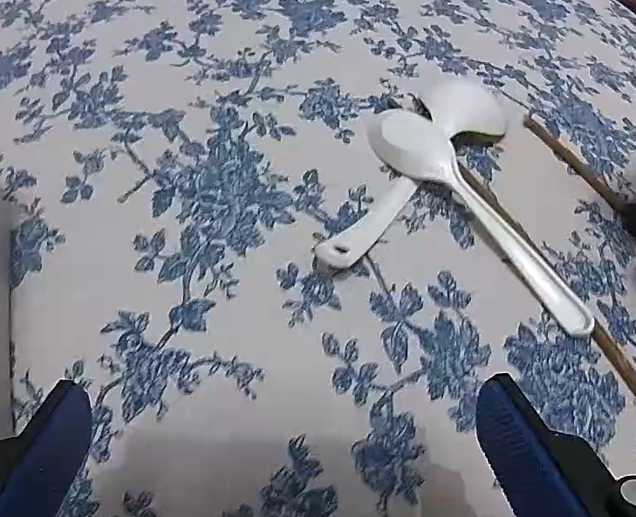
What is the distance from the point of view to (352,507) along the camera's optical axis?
16.1 cm

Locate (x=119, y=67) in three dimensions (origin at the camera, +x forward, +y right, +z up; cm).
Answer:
(31.0, -12.6, 12.1)

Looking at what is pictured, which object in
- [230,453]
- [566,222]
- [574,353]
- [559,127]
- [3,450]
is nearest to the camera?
[3,450]

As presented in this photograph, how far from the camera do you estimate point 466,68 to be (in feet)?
1.091

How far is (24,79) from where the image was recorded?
11.82 inches

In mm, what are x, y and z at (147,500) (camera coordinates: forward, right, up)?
(156, -54, -79)

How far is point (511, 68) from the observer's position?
1.117ft

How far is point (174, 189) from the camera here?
24.5 cm

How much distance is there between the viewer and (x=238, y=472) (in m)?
0.166

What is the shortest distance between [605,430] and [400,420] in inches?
3.30

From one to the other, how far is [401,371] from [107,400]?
0.352 ft

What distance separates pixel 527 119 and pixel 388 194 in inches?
4.78

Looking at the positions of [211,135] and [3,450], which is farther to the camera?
[211,135]

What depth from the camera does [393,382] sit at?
0.627ft

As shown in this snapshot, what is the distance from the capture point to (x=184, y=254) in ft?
0.725

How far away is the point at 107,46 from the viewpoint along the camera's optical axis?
1.074 ft

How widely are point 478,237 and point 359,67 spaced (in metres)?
0.146

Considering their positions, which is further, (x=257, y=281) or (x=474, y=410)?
(x=257, y=281)

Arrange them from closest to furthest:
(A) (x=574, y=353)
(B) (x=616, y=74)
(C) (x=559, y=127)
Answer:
(A) (x=574, y=353)
(C) (x=559, y=127)
(B) (x=616, y=74)

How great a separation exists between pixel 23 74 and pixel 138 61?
8.2cm

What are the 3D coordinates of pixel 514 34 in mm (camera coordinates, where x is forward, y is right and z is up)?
(377, 157, 174)

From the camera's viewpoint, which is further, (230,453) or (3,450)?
(230,453)

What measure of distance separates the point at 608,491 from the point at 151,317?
170mm
